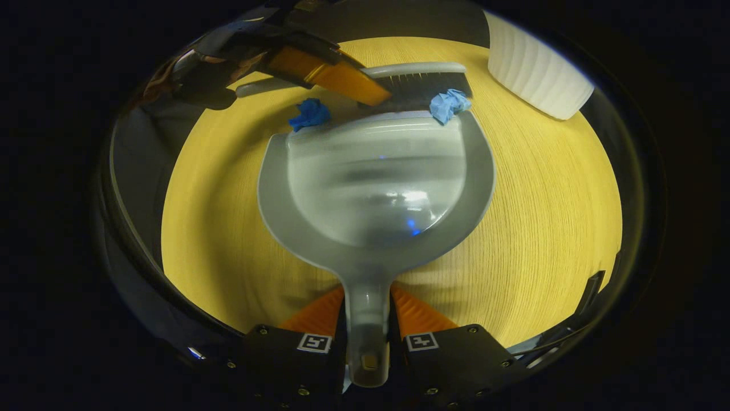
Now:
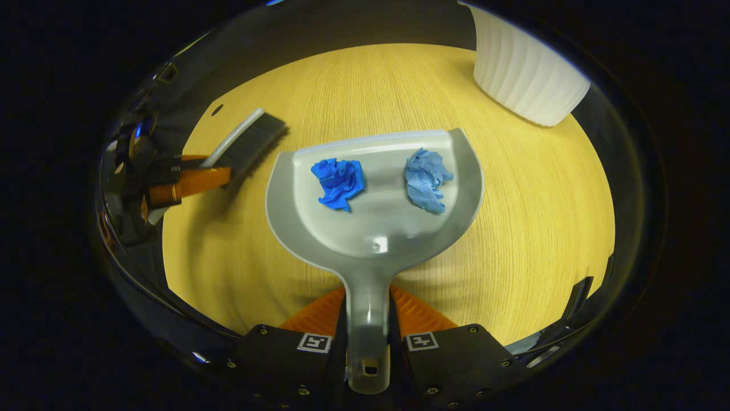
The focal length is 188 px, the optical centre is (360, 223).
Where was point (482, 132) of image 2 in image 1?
[501, 118]
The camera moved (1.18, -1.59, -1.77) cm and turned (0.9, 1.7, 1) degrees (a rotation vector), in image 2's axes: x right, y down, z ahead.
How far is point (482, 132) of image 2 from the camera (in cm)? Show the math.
Same point in image 1: (501, 118)
Lens distortion: too large to triangulate
Estimated depth ≈ 16.0 cm
